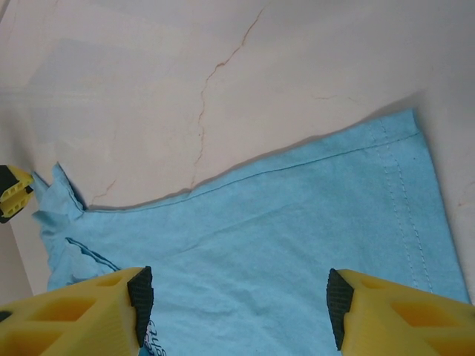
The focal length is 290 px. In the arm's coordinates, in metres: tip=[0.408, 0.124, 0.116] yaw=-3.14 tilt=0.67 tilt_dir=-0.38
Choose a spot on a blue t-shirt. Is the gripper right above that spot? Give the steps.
Blue t-shirt: at (297, 245)
Going straight down, the gripper lands at: (340, 204)
Error right in the picture ≈ -0.026 m
Error up in the picture ≈ -0.035 m
Picture right, in the arm's axes = (cos(yaw), sin(yaw)) = (cos(-3.14), sin(-3.14)) = (-1.000, -0.002)
Picture up, in the arm's axes = (-sin(yaw), cos(yaw)) = (0.002, -1.000)
Move = error right * picture right + error up * picture up = -0.026 * (-1.000, -0.002) + (-0.035) * (0.002, -1.000) = (0.026, 0.035) m
New position = tip + move = (0.408, 0.124) + (0.026, 0.035) = (0.434, 0.159) m
Distance to move = sqrt(0.026^2 + 0.035^2) = 0.044 m
Lined up (within 0.02 m)? 0.044 >= 0.02, so no
